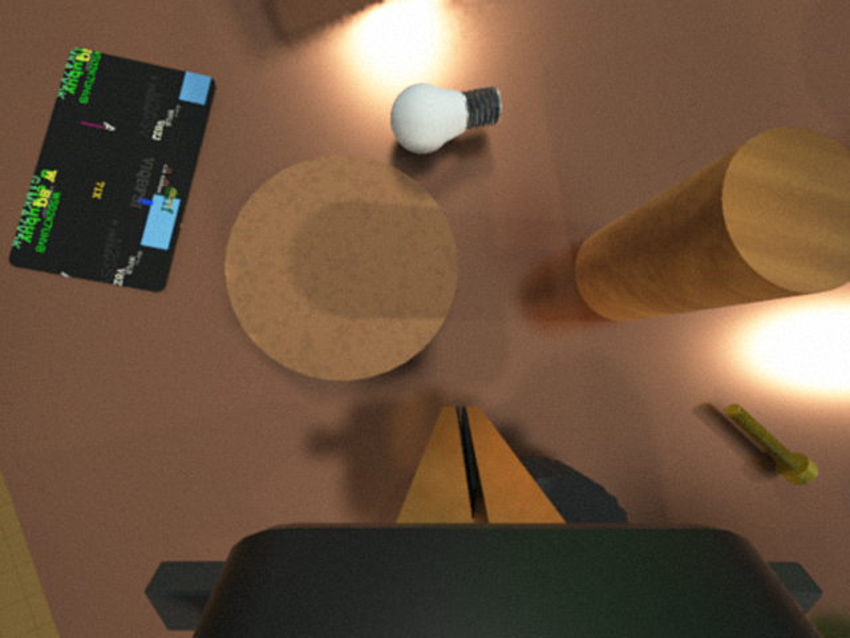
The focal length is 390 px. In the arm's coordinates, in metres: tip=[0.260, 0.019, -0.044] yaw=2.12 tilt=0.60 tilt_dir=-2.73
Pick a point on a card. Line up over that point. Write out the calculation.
Card: pixel (114, 172)
Going straight down, the gripper lands at: (444, 406)
Error right in the image ≈ -0.123 m
Error up in the image ≈ 0.088 m
Image right, in the arm's axes = (cos(yaw), sin(yaw)) = (cos(2.12), sin(2.12)) = (-0.522, 0.853)
Image up, in the arm's axes = (-sin(yaw), cos(yaw)) = (-0.853, -0.522)
Move = error right × image right + error up × image up = -0.123 × (-0.522, 0.853) + 0.088 × (-0.853, -0.522) = (-0.011, -0.151) m
Goal = tip + move = (0.260, 0.019) + (-0.011, -0.151) = (0.249, -0.132) m
Distance to move = √((-0.011)² + (-0.151)²) = 0.151 m
Lined up to begin with (within 0.02 m)? 0.151 ≥ 0.02, so no
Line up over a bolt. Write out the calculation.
Bolt: pixel (785, 461)
Going straight down, the gripper lands at: (444, 406)
Error right in the image ≈ 0.132 m
Error up in the image ≈ -0.022 m
Image right, in the arm's axes = (cos(yaw), sin(yaw)) = (cos(2.12), sin(2.12)) = (-0.522, 0.853)
Image up, in the arm's axes = (-sin(yaw), cos(yaw)) = (-0.853, -0.522)
Move = error right × image right + error up × image up = 0.132 × (-0.522, 0.853) + (-0.022) × (-0.853, -0.522) = (-0.050, 0.124) m
Goal = tip + move = (0.260, 0.019) + (-0.050, 0.124) = (0.210, 0.143) m
Distance to move = √((-0.050)² + 0.124²) = 0.134 m
Lined up to begin with (within 0.02 m)? 0.134 ≥ 0.02, so no
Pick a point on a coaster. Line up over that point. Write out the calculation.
Coaster: pixel (341, 267)
Going straight down, the gripper lands at: (444, 406)
Error right in the image ≈ -0.039 m
Error up in the image ≈ 0.053 m
Image right, in the arm's axes = (cos(yaw), sin(yaw)) = (cos(2.12), sin(2.12)) = (-0.522, 0.853)
Image up, in the arm's axes = (-sin(yaw), cos(yaw)) = (-0.853, -0.522)
Move = error right × image right + error up × image up = -0.039 × (-0.522, 0.853) + 0.053 × (-0.853, -0.522) = (-0.025, -0.061) m
Goal = tip + move = (0.260, 0.019) + (-0.025, -0.061) = (0.235, -0.042) m
Distance to move = √((-0.025)² + (-0.061)²) = 0.066 m
Lined up to begin with (within 0.02 m)? 0.066 ≥ 0.02, so no
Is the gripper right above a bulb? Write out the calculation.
Bulb: pixel (441, 114)
Going straight down, the gripper lands at: (444, 406)
Error right in the image ≈ -0.003 m
Error up in the image ≈ 0.104 m
Image right, in the arm's axes = (cos(yaw), sin(yaw)) = (cos(2.12), sin(2.12)) = (-0.522, 0.853)
Image up, in the arm's axes = (-sin(yaw), cos(yaw)) = (-0.853, -0.522)
Move = error right × image right + error up × image up = -0.003 × (-0.522, 0.853) + 0.104 × (-0.853, -0.522) = (-0.087, -0.057) m
Goal = tip + move = (0.260, 0.019) + (-0.087, -0.057) = (0.173, -0.038) m
Distance to move = √((-0.087)² + (-0.057)²) = 0.104 m
Lined up (within 0.02 m)? 0.104 ≥ 0.02, so no
